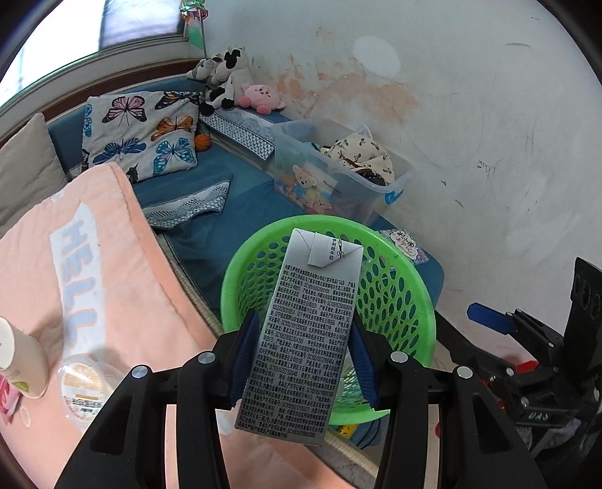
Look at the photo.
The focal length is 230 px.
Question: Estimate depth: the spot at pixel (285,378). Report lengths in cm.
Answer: 9.0cm

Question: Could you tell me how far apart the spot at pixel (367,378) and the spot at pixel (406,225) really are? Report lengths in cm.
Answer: 86.7cm

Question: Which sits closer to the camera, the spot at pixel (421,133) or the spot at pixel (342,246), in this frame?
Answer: The spot at pixel (342,246)

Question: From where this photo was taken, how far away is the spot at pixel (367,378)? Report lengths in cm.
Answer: 7.4cm

